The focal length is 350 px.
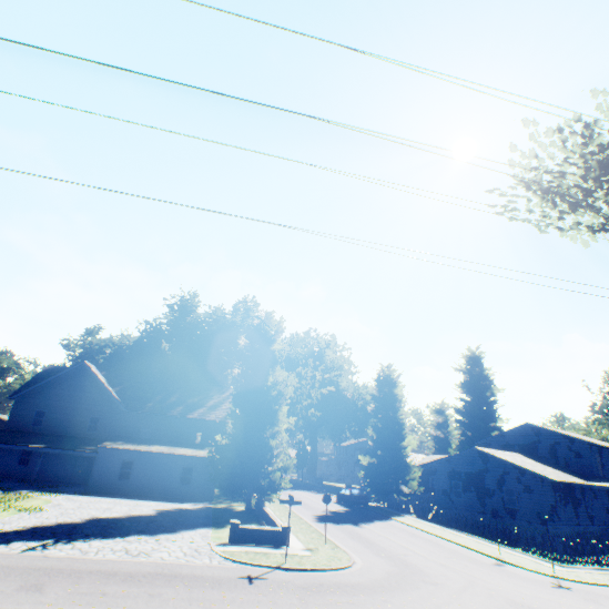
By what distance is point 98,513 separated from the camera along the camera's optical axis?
19.9 metres

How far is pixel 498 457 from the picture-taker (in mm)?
31776

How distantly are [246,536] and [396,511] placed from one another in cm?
2384

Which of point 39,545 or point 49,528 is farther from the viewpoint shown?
point 49,528

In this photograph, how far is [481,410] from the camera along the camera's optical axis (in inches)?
2375

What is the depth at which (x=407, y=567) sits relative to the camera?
15.7m

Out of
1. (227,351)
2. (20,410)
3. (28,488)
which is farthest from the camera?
(227,351)

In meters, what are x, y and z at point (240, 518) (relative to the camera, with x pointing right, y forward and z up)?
(-4.33, 22.98, -14.38)

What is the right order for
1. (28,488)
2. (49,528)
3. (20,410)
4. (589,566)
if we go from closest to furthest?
(49,528), (589,566), (28,488), (20,410)

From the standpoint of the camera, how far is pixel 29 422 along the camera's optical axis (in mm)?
32514

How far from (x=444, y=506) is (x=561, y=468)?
1187 cm

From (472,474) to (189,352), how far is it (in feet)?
122

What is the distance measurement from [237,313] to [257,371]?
24.6 metres

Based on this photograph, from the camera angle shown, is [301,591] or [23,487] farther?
[23,487]

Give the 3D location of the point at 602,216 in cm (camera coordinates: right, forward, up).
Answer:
(754, 943, 216)

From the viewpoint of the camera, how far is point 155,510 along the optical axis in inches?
884

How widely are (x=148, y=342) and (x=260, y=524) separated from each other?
38.2 meters

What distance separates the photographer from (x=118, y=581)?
10404mm

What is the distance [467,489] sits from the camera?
110ft

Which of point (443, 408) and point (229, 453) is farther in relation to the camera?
point (443, 408)

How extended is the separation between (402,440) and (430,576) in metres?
26.6

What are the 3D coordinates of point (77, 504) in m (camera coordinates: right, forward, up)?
(-14.66, 21.76, -12.96)

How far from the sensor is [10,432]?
1222 inches
